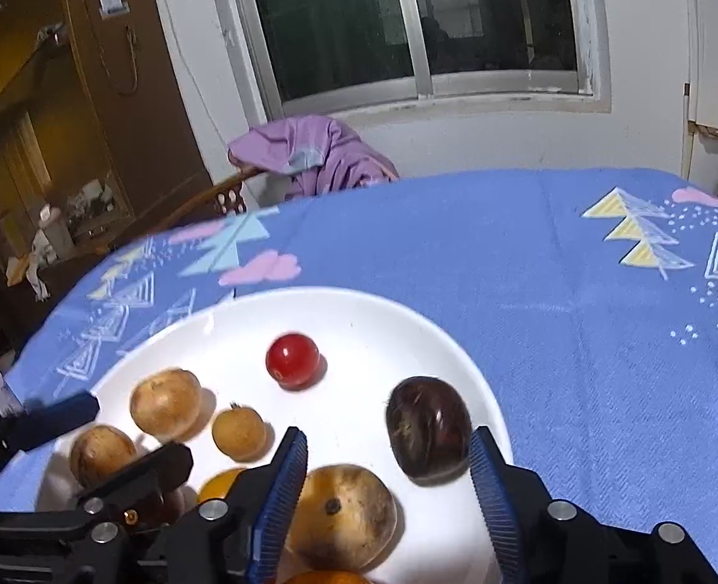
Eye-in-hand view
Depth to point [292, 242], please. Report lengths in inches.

15.0 inches

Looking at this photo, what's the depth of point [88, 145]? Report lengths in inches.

48.4 inches

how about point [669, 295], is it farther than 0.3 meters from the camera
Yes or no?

No

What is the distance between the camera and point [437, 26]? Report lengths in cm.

102.2 centimeters

